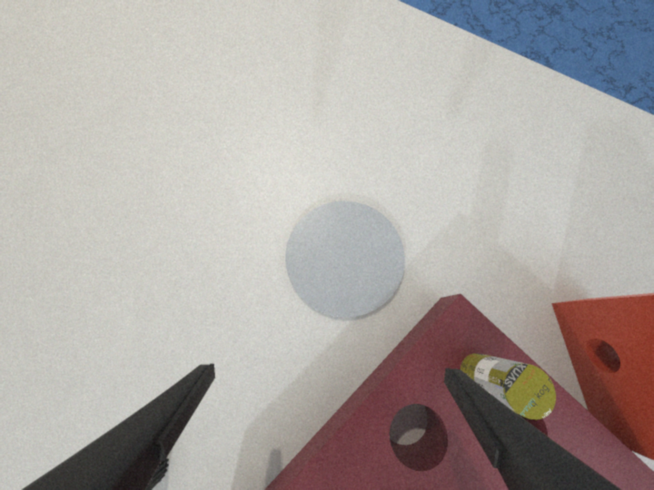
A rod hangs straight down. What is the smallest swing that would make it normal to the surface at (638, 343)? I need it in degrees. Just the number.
90

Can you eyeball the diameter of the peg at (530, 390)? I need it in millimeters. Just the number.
22

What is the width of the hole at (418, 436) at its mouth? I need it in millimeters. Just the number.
32

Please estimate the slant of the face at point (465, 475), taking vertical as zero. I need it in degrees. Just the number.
90

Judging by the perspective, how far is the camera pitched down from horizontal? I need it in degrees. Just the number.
74

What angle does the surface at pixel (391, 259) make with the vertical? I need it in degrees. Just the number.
90

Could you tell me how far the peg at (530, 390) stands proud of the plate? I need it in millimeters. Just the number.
41

